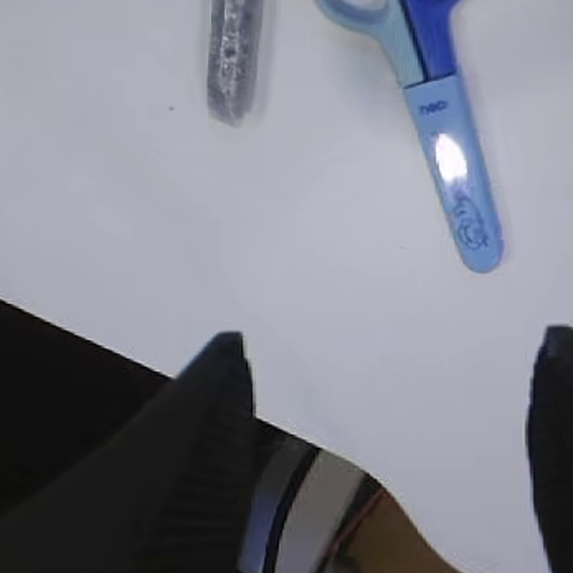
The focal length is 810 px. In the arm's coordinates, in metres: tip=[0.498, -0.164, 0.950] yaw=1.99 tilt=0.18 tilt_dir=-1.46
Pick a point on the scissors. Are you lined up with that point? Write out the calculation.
Scissors: pixel (411, 23)
Where the gripper would land: (457, 95)
Offset right in the picture ≈ -0.016 m
Offset up in the picture ≈ 0.021 m
Picture right, in the arm's axes = (cos(yaw), sin(yaw)) = (cos(1.99), sin(1.99)) = (-0.407, 0.913)
Picture up, in the arm's axes = (-sin(yaw), cos(yaw)) = (-0.913, -0.407)
Move = offset right × picture right + offset up × picture up = -0.016 × (-0.407, 0.913) + 0.021 × (-0.913, -0.407) = (-0.013, -0.023) m
Target = tip + move = (0.498, -0.164) + (-0.013, -0.023) = (0.485, -0.187) m
Distance to move = √((-0.013)² + (-0.023)²) = 0.026 m
Lined up (within 0.02 m)? 0.026 ≥ 0.02, so no
